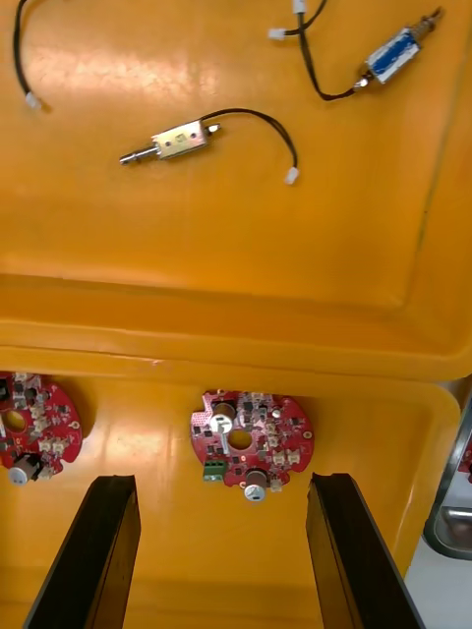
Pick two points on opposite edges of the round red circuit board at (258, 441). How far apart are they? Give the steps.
True span ≈ 9.0 cm
Edge pixels: (191, 434), (312, 447)
Span in pixels = √((312 - 191)² + (447 - 434)²) = 122 px
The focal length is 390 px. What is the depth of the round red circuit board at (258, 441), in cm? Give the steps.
Depth = focal length × true span / span in pixels = 390 × 9.0 / 122 = 28.8 cm
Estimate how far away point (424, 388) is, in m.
0.21
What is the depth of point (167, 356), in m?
0.20
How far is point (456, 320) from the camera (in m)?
0.21
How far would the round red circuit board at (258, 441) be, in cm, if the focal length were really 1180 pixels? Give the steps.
Depth = focal length × true span / span in pixels = 1180 × 9.0 / 122 = 87.0 cm
